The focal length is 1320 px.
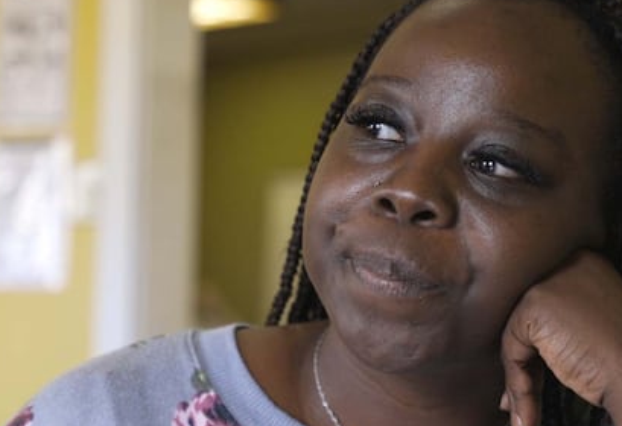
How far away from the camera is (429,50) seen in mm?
1150

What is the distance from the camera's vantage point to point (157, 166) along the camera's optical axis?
289cm

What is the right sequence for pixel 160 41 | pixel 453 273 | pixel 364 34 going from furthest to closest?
pixel 364 34
pixel 160 41
pixel 453 273

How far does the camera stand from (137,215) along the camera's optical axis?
2.86m

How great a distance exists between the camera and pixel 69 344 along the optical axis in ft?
9.71

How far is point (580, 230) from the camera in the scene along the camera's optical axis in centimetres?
117

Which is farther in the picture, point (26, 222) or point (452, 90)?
point (26, 222)

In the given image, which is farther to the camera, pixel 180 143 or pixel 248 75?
pixel 248 75

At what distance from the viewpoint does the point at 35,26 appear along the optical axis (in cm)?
304

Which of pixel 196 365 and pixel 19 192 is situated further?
pixel 19 192

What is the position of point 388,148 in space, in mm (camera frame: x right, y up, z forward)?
(67, 56, 1138)

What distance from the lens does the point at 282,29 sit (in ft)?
27.6

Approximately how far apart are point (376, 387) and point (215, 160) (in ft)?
27.6

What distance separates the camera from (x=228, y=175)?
9.53 m

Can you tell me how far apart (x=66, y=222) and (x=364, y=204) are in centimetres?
195

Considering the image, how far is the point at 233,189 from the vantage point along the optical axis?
9.48 meters

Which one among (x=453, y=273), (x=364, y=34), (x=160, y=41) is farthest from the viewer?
(x=364, y=34)

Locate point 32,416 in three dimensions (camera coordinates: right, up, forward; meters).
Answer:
(-0.24, -0.18, 1.17)

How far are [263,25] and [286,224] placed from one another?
5.05ft

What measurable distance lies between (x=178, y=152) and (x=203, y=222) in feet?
22.1

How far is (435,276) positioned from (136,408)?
0.31 metres

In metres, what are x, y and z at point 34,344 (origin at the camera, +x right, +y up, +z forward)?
(-0.63, -0.30, 3.01)

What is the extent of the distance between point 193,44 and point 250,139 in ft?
21.0
